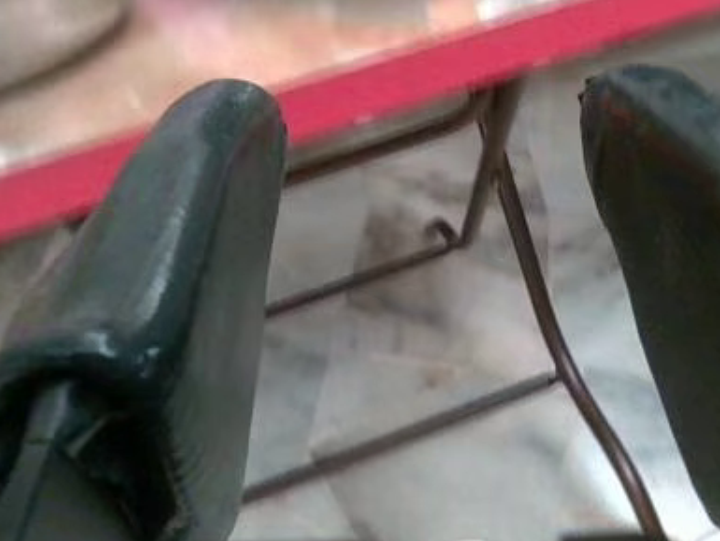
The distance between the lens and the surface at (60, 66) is 243 millimetres.
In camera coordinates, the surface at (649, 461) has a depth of 894 millimetres.
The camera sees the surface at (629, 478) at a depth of 827 millimetres.
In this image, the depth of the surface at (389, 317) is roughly 1192 millimetres.
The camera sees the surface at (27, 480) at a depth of 64 millimetres.
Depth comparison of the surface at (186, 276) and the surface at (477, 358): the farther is the surface at (477, 358).
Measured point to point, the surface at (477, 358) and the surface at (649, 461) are 282 millimetres apart.
